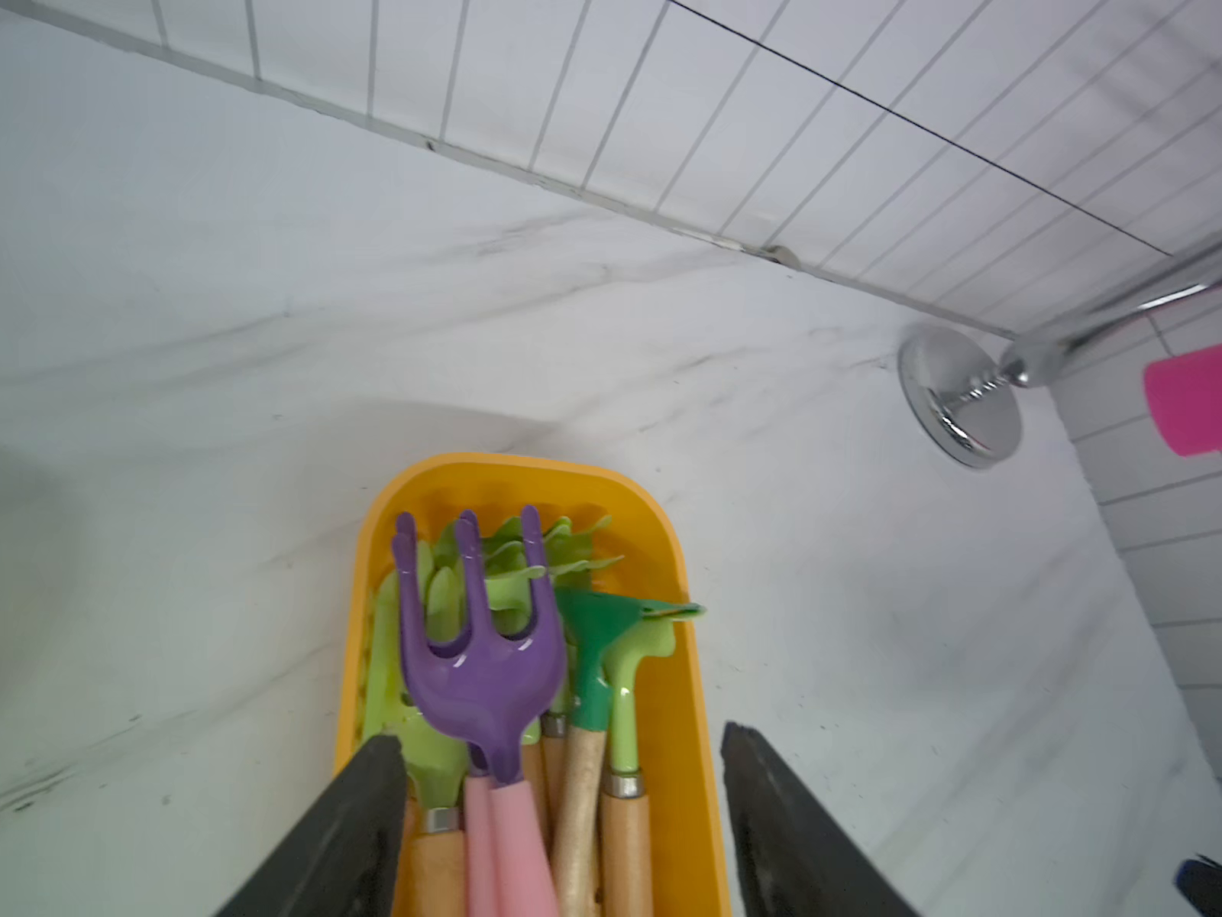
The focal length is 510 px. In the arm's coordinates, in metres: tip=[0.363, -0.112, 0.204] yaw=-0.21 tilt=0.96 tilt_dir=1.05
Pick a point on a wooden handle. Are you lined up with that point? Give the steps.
Wooden handle: pixel (625, 813)
Where the gripper would land if lowered straight down: (425, 731)
Gap right in the image: about 0.097 m
Gap up in the image: about -0.033 m
Image right, in the arm's axes = (cos(yaw), sin(yaw)) = (cos(-0.21), sin(-0.21)) = (0.978, -0.208)
Image up, in the arm's axes = (-sin(yaw), cos(yaw)) = (0.208, 0.978)
Move = gap right * image right + gap up * image up = 0.097 * (0.978, -0.208) + (-0.033) * (0.208, 0.978) = (0.088, -0.052) m
Target = tip + move = (0.363, -0.112) + (0.088, -0.052) = (0.451, -0.164) m
Distance to move = sqrt(0.088^2 + (-0.052)^2) = 0.102 m
Lined up (within 0.02 m)? 0.102 >= 0.02, so no
